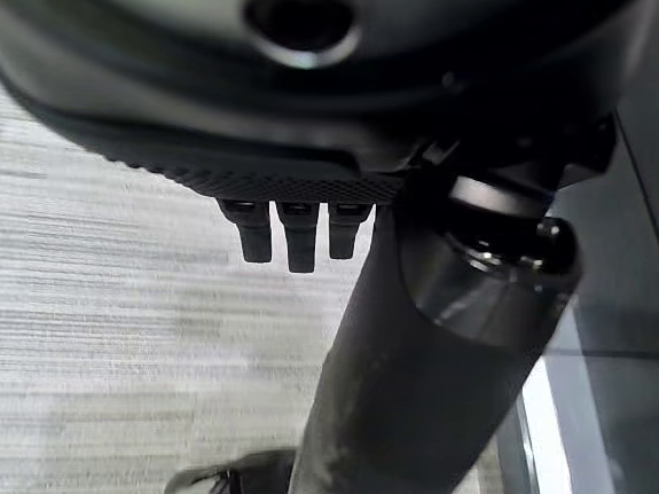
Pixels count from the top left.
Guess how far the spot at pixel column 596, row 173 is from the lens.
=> Around 0.058 m
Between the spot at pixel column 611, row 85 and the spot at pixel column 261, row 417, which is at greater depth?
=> The spot at pixel column 261, row 417
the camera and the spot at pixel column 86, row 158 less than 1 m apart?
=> Yes
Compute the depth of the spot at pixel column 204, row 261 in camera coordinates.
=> Around 0.556 m
